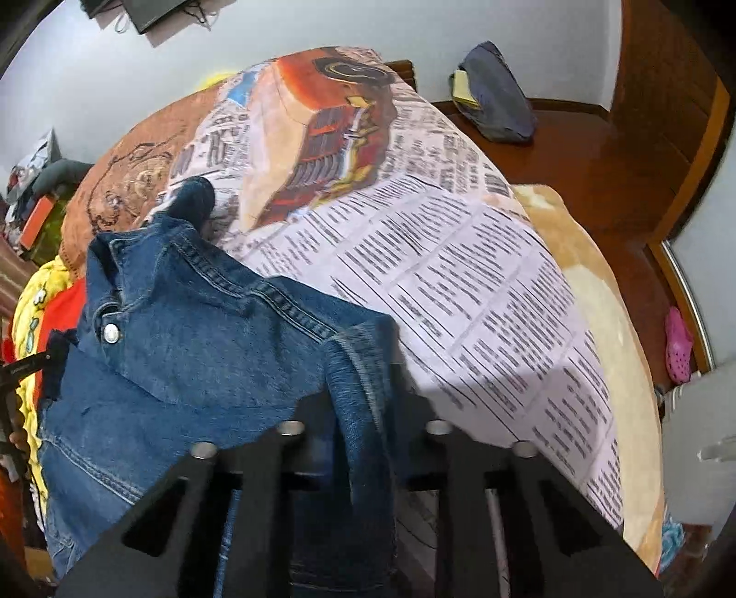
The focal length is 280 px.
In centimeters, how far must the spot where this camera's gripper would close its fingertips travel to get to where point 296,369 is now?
3.3

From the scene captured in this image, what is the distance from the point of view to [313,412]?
0.286ft

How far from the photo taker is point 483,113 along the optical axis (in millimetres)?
903

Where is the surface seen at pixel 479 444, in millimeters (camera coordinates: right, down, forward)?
(34, 40, 69)

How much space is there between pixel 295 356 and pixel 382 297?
0.175 feet

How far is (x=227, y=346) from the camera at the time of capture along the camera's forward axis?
0.492 ft

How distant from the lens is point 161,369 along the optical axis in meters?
0.154

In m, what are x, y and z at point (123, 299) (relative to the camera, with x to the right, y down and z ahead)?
(-0.202, -0.005, 0.181)

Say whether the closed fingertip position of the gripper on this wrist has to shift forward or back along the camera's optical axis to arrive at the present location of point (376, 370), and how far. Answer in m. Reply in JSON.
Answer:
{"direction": "back", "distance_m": 0.024}

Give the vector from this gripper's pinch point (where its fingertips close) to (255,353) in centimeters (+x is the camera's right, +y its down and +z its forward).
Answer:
(-5.6, -1.0, 1.4)

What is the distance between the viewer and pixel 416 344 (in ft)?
0.427

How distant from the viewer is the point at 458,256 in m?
0.153

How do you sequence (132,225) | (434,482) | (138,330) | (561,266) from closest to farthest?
(434,482) < (561,266) < (138,330) < (132,225)

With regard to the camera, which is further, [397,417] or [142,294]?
[142,294]

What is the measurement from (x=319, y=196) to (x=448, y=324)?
0.509 ft

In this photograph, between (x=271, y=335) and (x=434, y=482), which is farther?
(x=271, y=335)

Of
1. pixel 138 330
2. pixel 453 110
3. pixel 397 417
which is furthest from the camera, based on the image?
pixel 453 110

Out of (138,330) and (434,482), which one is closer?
(434,482)

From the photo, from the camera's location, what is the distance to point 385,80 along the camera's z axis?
36.2cm

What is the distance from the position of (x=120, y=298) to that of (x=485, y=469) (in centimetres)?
27.5

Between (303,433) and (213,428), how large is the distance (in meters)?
0.082

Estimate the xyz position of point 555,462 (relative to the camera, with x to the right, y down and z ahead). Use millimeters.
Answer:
(84, 67, 86)

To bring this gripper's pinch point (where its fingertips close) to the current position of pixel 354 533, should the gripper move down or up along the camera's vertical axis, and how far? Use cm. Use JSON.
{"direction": "down", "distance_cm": 4.8}

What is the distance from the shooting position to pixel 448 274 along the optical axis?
14.7 cm

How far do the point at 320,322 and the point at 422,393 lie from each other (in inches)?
2.36

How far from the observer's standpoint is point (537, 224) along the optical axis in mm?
161

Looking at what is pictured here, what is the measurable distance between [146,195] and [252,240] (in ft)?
1.294
